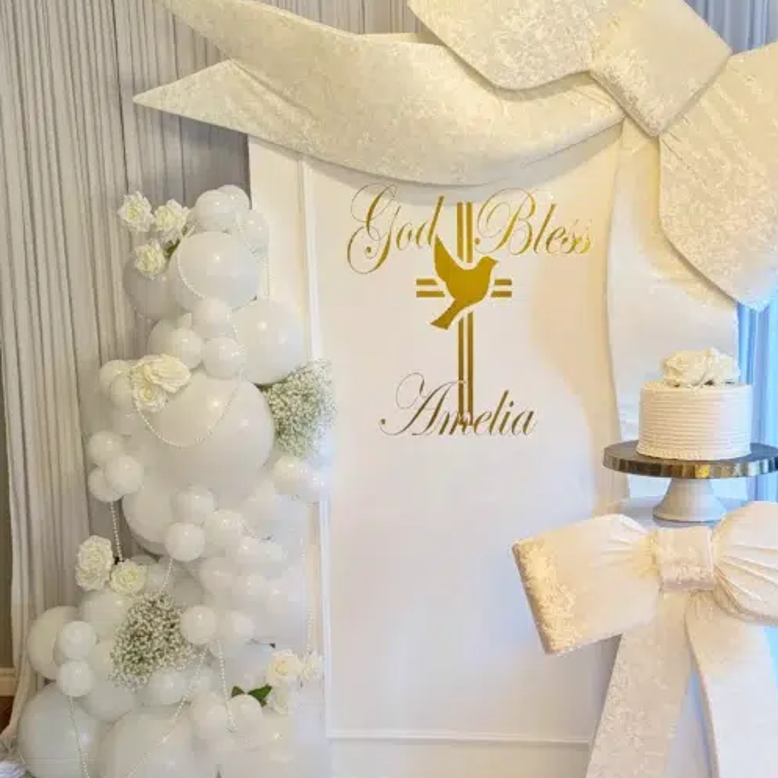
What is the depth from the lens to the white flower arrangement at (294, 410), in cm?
254.9
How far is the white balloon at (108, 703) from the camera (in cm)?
263.9
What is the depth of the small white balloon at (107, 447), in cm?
249.2
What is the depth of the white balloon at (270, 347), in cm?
249.0
